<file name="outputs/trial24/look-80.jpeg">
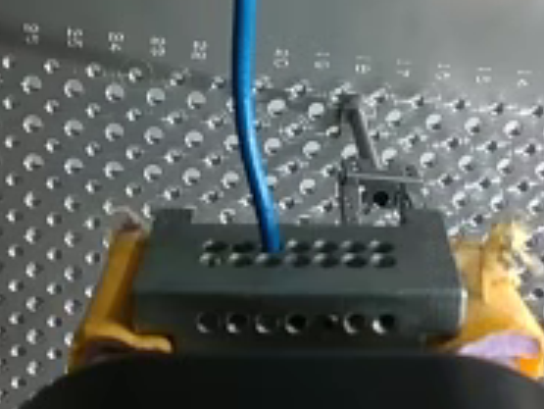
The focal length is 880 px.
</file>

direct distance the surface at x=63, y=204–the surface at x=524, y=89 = 241 mm
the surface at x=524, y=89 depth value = 434 mm
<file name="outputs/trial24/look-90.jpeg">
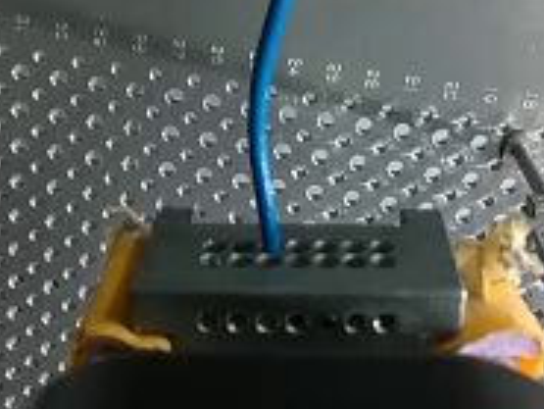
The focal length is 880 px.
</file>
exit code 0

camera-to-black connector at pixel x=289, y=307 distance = 113 mm
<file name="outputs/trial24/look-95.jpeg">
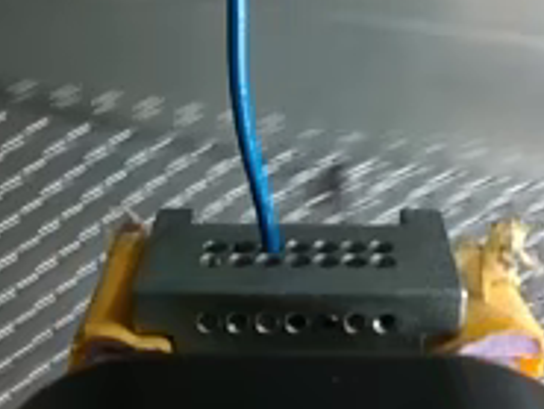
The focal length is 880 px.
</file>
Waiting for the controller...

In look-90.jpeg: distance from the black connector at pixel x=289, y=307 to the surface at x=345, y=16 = 340 mm
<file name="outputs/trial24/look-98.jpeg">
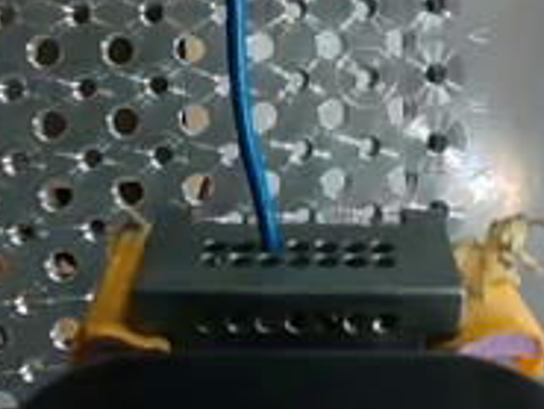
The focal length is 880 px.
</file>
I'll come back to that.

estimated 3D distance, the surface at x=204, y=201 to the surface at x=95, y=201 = 31 mm
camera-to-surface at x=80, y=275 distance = 255 mm
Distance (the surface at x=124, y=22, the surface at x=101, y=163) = 40 mm
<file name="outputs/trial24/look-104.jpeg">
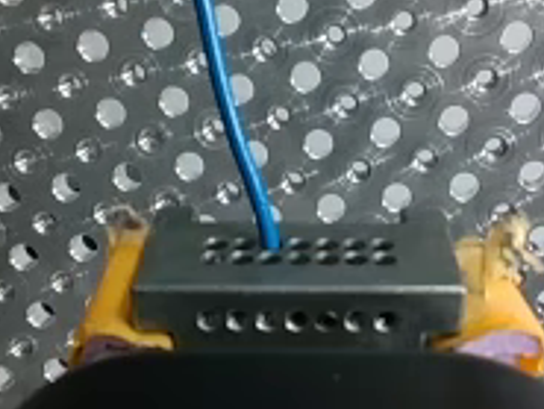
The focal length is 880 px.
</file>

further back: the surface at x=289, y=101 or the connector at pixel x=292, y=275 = the surface at x=289, y=101
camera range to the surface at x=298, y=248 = 124 mm
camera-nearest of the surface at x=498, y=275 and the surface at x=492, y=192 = the surface at x=498, y=275
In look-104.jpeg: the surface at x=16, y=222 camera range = 281 mm
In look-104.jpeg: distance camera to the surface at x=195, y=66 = 260 mm
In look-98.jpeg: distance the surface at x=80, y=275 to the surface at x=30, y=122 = 46 mm
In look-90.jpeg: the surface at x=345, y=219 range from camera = 472 mm
